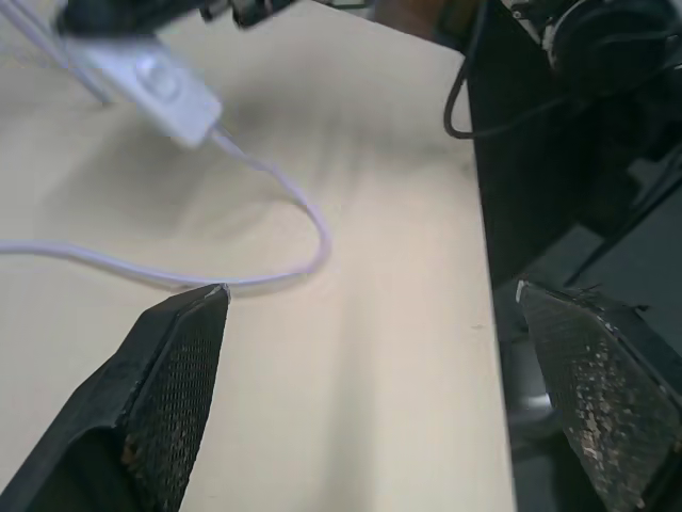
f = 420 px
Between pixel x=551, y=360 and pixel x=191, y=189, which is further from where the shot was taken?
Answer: The farther one is pixel x=191, y=189.
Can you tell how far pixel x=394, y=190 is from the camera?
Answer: I'd say 30.7 cm.
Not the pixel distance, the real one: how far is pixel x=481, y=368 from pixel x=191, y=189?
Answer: That's roughly 19.4 cm.
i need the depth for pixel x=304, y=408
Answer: Somewhere near 17.9 cm.
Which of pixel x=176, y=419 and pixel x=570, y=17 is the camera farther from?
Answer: Pixel x=570, y=17, I'd say.
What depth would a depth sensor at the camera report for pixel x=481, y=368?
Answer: Roughly 21.9 cm from the viewpoint.
